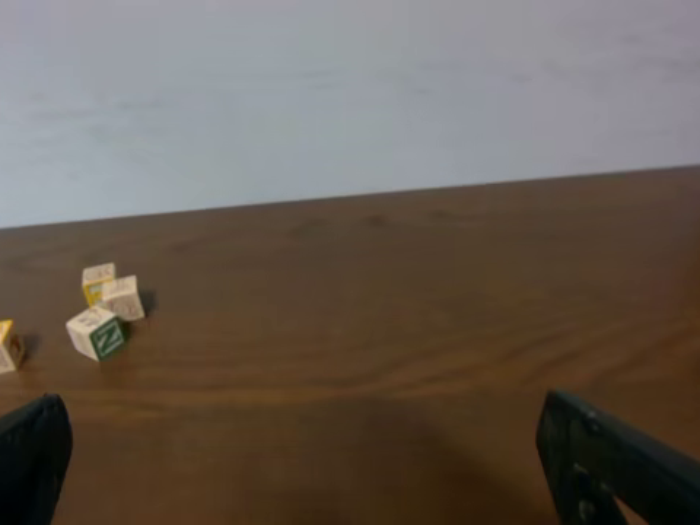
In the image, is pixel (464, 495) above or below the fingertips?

In the image, pixel (464, 495) is below the fingertips.

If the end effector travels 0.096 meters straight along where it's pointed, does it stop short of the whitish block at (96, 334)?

Yes.

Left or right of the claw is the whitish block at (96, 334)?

Left, judging by the image.

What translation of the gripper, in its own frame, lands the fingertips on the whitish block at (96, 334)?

You'd move 0.157 meters left, 0.136 meters down and 0.241 meters forward.

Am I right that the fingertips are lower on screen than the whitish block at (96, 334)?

Yes.

